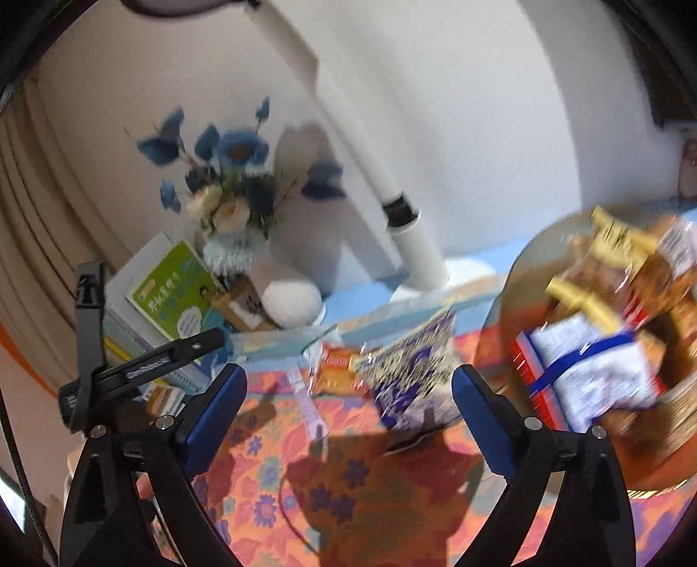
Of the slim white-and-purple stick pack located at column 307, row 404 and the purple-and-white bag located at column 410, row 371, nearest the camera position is the purple-and-white bag.
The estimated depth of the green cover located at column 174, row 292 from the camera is 44cm.
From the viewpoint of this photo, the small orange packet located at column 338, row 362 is 29cm away.
